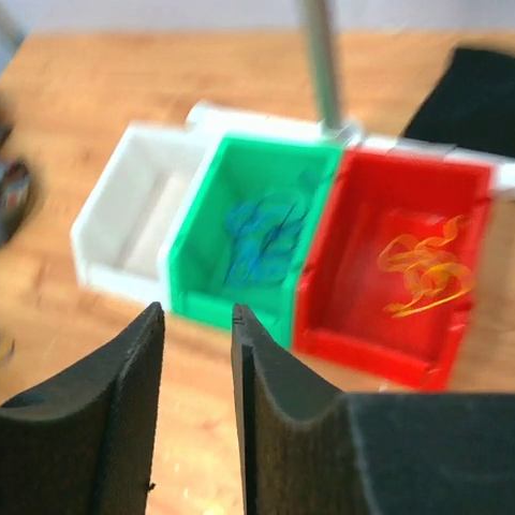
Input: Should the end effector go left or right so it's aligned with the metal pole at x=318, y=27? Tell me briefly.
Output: Right, as far as I can tell.
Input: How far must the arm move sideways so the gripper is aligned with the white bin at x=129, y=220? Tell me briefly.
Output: I'd say 9.7 cm left.
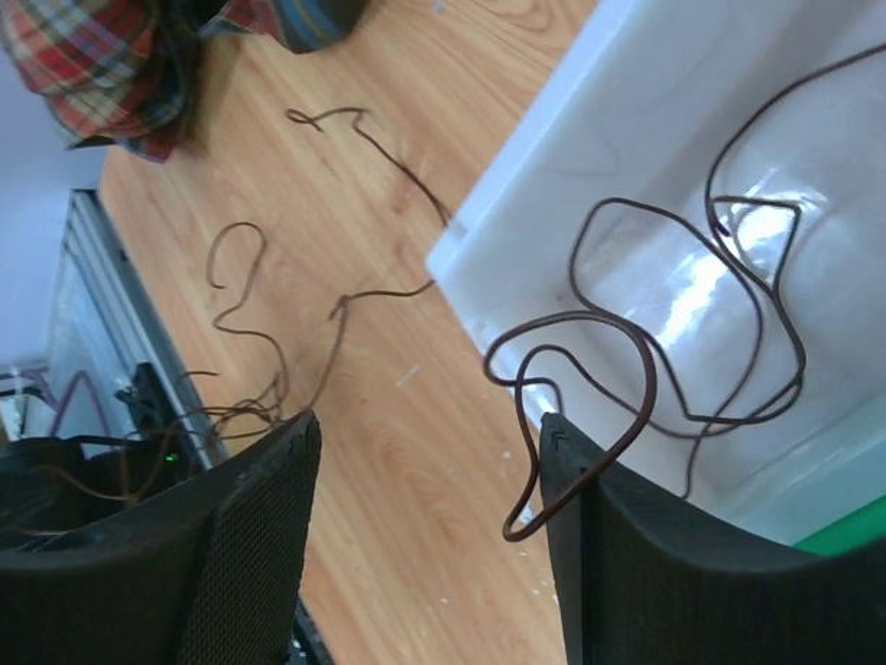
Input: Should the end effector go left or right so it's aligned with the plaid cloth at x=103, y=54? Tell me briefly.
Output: Left, as far as I can tell.
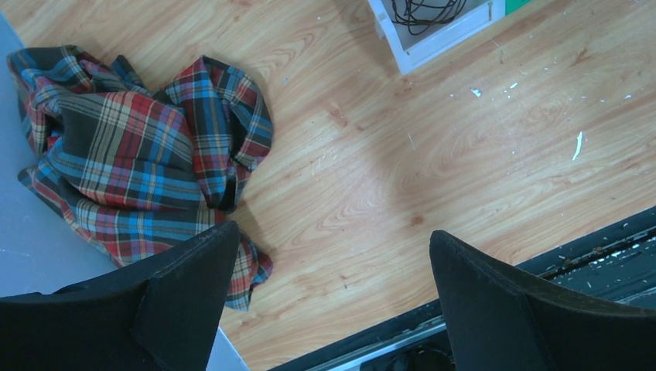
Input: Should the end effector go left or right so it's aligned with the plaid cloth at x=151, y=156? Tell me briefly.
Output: Left, as far as I can tell.
